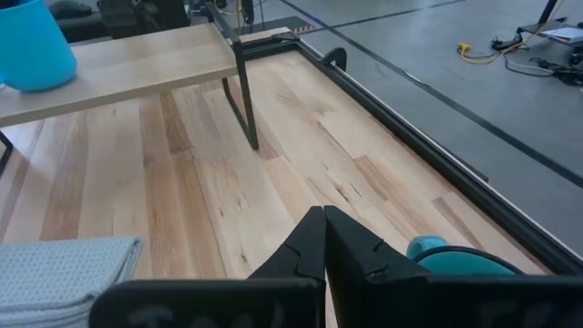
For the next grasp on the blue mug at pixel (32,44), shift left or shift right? Left, judging by the image.
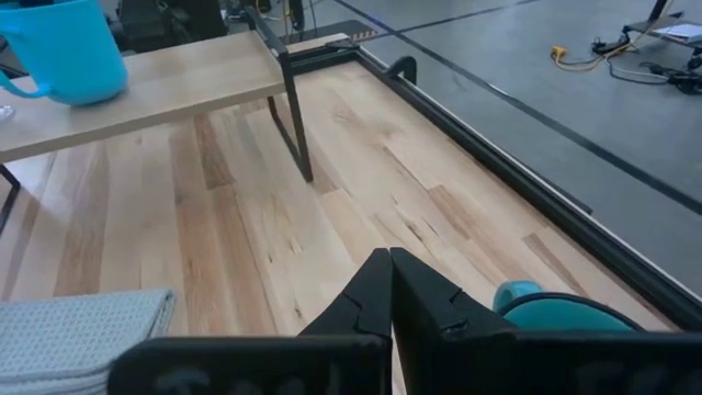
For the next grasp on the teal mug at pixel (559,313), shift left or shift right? Right, judging by the image.
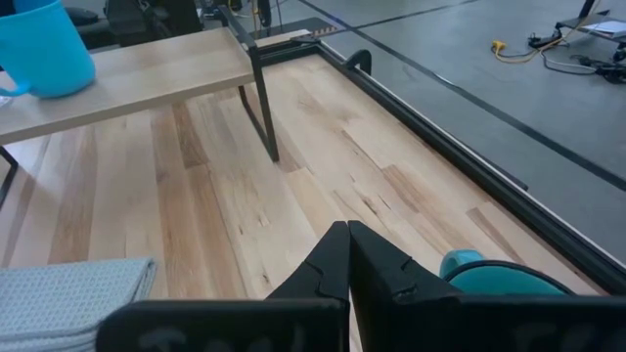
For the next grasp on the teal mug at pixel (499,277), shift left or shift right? Right, judging by the image.
